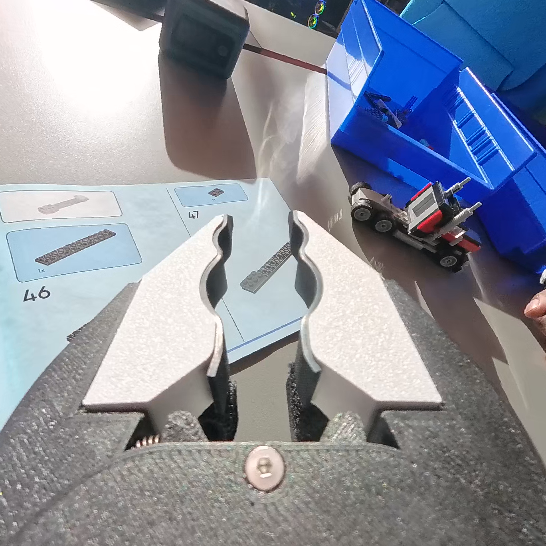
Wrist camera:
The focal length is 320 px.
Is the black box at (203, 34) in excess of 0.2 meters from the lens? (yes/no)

Yes.

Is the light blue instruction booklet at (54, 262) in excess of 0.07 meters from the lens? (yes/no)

Yes.

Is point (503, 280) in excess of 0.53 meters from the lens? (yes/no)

No.

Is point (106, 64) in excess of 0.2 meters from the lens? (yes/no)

Yes.

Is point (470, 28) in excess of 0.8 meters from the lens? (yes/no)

No.

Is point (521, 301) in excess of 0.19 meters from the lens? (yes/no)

Yes.

